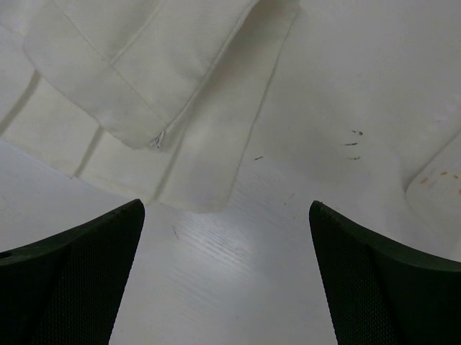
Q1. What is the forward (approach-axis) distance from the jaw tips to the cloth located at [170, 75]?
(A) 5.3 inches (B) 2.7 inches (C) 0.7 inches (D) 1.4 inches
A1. (B) 2.7 inches

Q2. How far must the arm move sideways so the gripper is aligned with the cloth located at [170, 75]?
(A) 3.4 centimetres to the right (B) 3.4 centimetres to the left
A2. (B) 3.4 centimetres to the left

